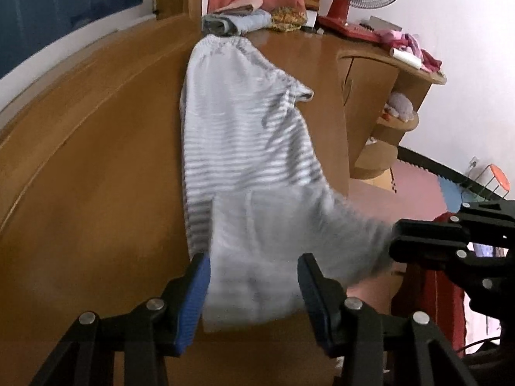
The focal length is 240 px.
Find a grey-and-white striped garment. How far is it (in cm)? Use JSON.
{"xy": [245, 137], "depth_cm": 29.3}
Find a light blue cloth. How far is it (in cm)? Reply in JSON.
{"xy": [216, 24], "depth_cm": 59.3}
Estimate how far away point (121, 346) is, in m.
0.065
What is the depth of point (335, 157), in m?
0.298
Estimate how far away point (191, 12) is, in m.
0.510
